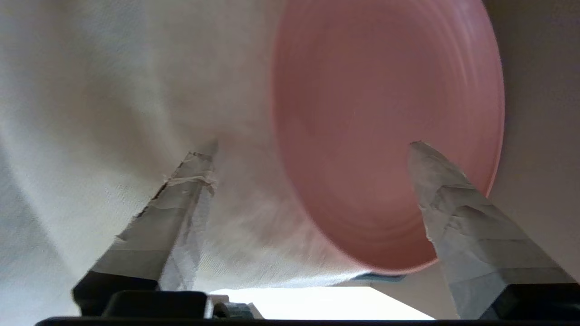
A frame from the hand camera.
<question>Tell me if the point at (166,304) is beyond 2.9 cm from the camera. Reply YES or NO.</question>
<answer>YES</answer>
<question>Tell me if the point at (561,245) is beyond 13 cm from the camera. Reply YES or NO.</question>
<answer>YES</answer>
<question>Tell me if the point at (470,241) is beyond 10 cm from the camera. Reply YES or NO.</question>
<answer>NO</answer>
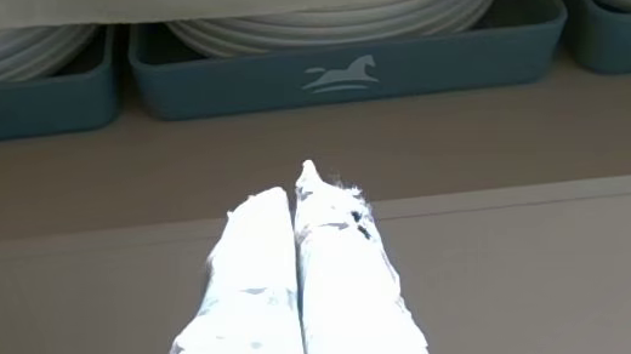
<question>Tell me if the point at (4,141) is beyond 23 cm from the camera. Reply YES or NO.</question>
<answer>YES</answer>
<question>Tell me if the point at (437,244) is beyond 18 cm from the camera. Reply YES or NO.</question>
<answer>YES</answer>
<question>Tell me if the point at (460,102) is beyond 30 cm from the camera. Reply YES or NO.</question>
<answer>YES</answer>
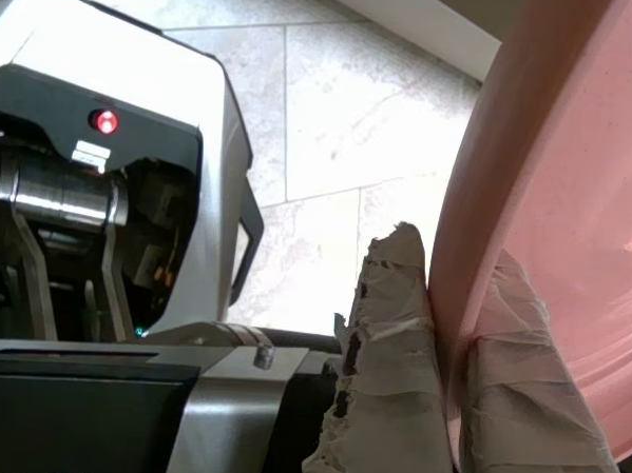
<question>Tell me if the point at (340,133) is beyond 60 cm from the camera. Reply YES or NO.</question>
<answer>YES</answer>
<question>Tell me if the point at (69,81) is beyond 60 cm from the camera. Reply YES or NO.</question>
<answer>YES</answer>
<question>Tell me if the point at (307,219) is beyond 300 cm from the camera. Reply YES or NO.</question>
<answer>NO</answer>
